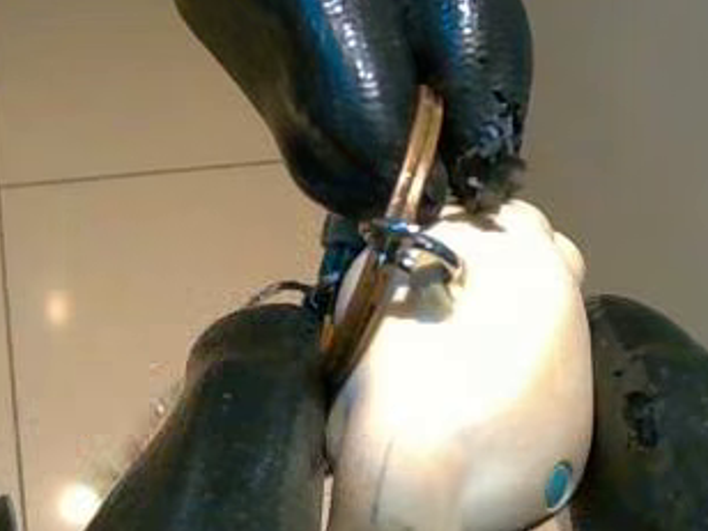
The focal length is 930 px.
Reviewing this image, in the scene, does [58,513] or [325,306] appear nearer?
[325,306]

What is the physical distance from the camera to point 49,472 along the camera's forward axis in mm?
904

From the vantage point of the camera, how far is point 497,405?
0.075 m

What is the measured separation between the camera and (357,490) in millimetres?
76

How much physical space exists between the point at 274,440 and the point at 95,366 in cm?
93.9

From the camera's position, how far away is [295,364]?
7.8 centimetres

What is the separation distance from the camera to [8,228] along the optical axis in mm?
1052

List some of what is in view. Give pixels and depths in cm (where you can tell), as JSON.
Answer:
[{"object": "key ring", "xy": [403, 191]}, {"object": "white toy charm", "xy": [463, 435], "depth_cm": 7.4}]

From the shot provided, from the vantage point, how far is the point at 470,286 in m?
0.079

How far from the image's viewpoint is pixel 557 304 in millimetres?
80

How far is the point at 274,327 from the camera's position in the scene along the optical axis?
81 mm

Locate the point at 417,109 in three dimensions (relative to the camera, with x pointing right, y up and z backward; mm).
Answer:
(6, 14, -81)

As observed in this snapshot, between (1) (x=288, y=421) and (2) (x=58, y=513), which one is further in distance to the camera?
(2) (x=58, y=513)

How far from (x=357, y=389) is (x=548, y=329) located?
0.055ft

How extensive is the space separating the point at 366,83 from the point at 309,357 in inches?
0.94

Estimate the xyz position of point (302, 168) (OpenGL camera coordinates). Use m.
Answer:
(-0.005, 0.009, -0.086)

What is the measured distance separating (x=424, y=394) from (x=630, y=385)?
0.67 inches
